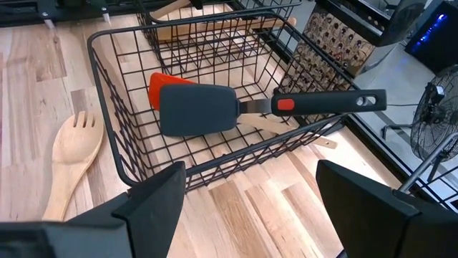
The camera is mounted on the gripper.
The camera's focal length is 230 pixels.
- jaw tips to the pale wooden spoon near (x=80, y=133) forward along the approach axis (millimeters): 210
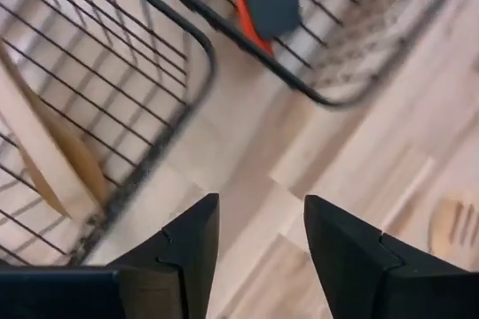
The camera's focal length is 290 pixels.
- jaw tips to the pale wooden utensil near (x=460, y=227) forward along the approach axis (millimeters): 157
